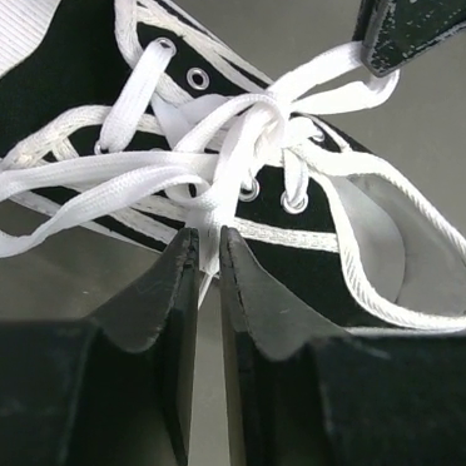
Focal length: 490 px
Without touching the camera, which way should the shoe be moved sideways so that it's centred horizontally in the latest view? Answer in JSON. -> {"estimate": "right"}
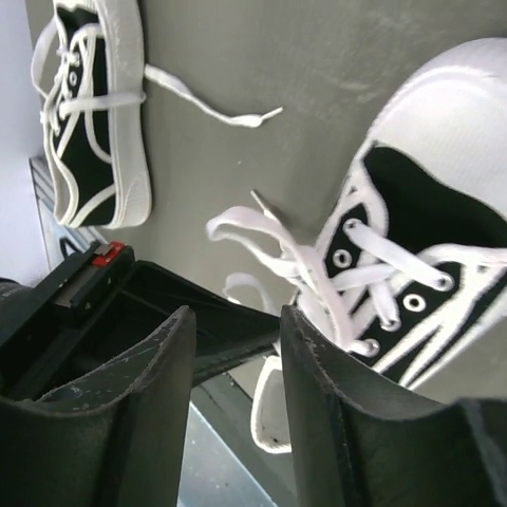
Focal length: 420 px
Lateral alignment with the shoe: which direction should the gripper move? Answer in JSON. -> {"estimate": "right"}
